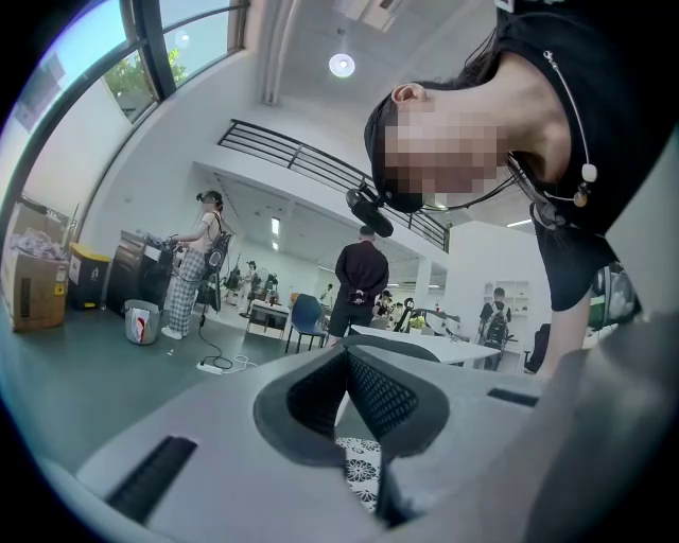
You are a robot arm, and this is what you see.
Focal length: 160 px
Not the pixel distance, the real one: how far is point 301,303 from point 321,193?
1.95m
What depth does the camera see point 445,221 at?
4.41m
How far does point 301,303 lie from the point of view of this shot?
2.08m
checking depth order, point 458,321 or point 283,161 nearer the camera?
point 283,161
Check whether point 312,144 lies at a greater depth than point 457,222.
no
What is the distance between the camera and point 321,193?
2.72m
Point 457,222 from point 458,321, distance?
3.23m
